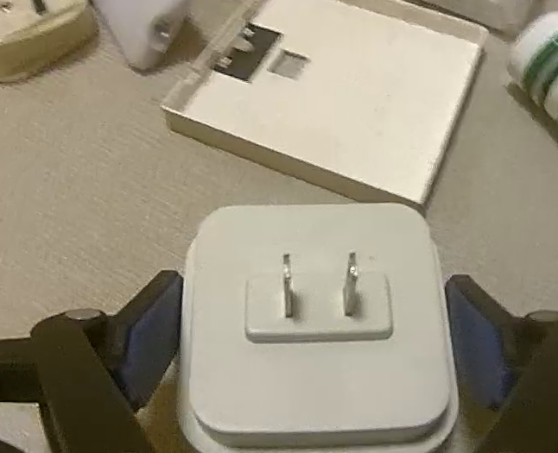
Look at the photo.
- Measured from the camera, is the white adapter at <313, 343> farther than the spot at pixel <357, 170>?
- no
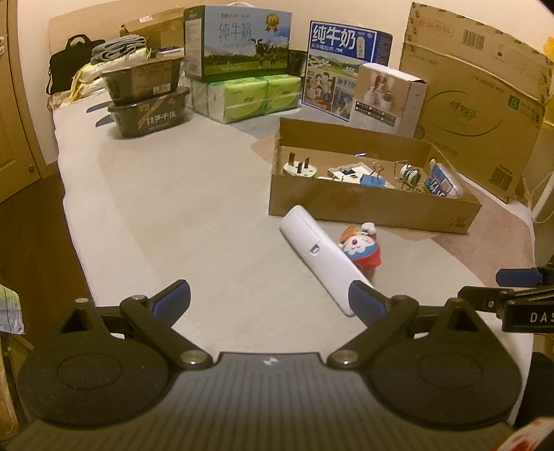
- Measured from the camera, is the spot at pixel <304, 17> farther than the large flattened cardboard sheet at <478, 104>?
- yes
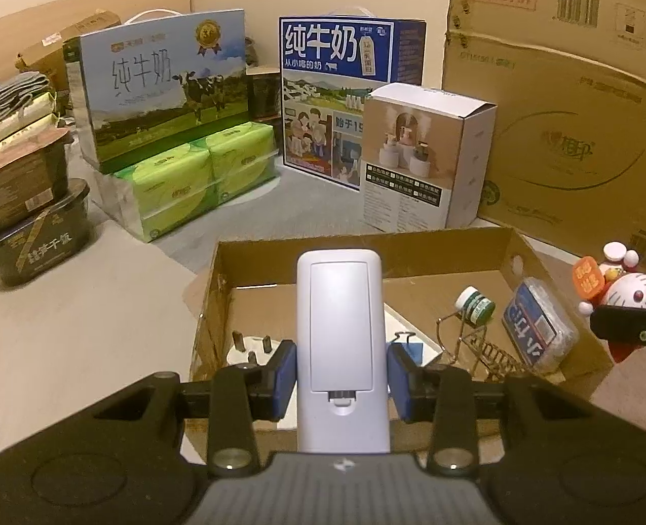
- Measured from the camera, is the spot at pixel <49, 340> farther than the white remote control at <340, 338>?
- yes
